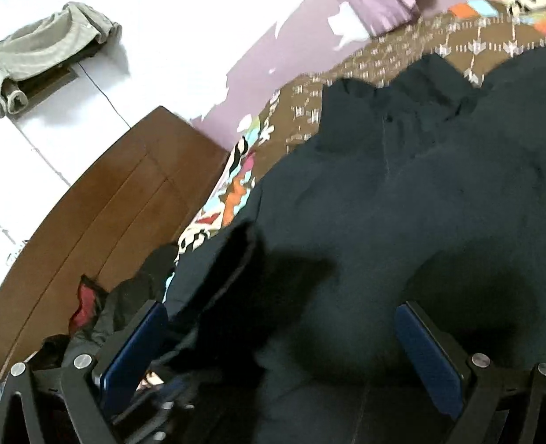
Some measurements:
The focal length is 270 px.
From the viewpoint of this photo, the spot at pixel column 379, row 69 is 64.4 centimetres away.
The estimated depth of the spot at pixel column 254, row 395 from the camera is 18.9 centimetres.
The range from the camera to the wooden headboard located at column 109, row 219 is 88.0 centimetres.
